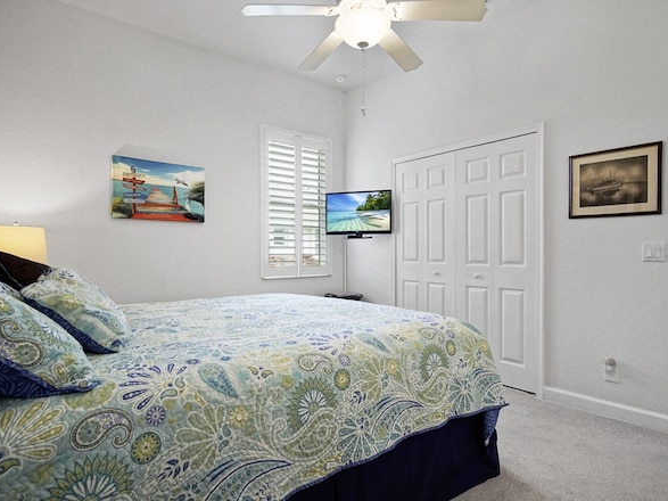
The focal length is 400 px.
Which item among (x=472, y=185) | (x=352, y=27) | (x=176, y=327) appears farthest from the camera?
(x=472, y=185)

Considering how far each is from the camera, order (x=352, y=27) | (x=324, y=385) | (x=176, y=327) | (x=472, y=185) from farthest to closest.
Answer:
(x=472, y=185) → (x=352, y=27) → (x=176, y=327) → (x=324, y=385)

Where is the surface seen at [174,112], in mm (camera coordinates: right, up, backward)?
(-1434, 1245, -3594)

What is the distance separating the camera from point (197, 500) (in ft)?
3.45

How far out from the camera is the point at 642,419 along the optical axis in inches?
102

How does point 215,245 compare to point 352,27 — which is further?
point 215,245

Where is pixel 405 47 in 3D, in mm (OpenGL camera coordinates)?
(450, 1273, -2508)

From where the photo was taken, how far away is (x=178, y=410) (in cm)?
108

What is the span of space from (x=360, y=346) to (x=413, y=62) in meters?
1.99

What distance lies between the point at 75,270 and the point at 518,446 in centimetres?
332

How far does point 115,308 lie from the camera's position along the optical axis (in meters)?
1.65

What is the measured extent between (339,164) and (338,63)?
115cm

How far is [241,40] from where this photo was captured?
3.63m

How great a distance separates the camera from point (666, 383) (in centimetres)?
251

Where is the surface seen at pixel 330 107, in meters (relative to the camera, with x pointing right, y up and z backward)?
(-0.04, 1.69, -4.73)

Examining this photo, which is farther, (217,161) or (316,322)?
(217,161)

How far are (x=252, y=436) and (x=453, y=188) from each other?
309cm

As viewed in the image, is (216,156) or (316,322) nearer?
(316,322)

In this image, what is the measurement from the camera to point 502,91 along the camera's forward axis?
132 inches

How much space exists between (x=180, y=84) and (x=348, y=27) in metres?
2.07

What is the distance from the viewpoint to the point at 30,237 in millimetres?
2547

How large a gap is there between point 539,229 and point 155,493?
304 cm

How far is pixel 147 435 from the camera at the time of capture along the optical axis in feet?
3.33
